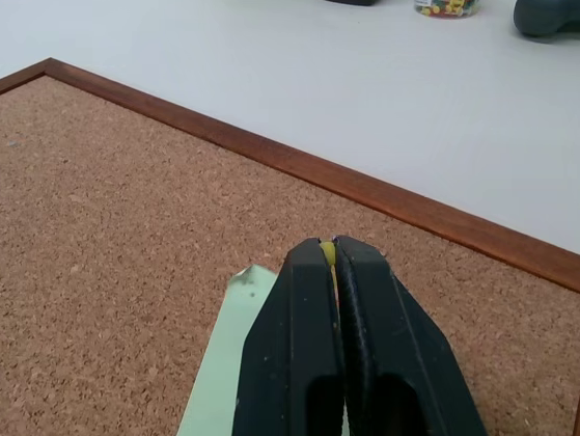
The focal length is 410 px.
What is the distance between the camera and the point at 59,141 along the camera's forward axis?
23.2cm

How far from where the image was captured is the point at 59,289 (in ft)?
0.521

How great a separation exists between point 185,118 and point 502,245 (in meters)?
0.180

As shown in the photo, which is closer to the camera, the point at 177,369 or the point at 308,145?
the point at 177,369

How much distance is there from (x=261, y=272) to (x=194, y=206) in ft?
0.169

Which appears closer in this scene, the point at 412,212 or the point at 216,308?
the point at 216,308

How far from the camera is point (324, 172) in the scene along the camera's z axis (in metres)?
0.201

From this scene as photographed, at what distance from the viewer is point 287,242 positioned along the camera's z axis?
0.172 m

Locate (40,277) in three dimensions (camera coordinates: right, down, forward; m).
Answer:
(-0.101, 0.024, 0.163)

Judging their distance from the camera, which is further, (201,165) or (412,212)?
(201,165)

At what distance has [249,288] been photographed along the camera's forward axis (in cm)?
15.7

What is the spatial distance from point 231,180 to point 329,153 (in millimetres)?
58

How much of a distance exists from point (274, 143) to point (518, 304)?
13.5 cm

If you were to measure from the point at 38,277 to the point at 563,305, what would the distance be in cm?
20.1

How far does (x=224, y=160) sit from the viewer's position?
21.3 centimetres

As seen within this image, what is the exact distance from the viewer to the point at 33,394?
0.427ft

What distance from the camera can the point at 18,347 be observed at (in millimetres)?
142

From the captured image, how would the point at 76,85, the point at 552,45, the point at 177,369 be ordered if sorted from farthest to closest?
1. the point at 552,45
2. the point at 76,85
3. the point at 177,369

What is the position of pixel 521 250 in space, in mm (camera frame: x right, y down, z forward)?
(92, 13, 163)

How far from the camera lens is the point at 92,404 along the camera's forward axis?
0.127m

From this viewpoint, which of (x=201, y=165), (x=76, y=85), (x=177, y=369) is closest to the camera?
(x=177, y=369)

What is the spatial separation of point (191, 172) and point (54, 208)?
0.218 feet

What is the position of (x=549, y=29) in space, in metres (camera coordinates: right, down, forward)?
(0.208, -0.151, 0.323)
